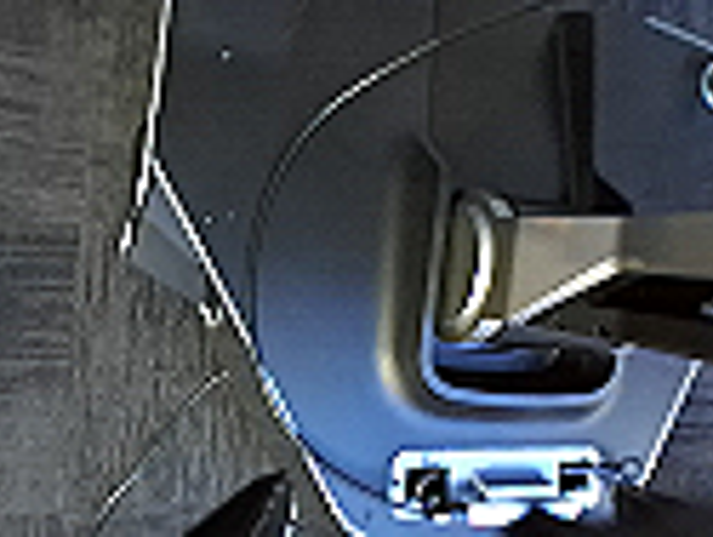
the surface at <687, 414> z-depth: 91.6 cm
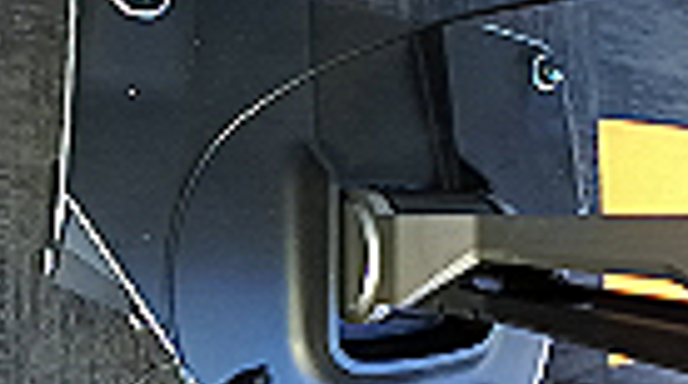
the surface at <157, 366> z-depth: 64.3 cm
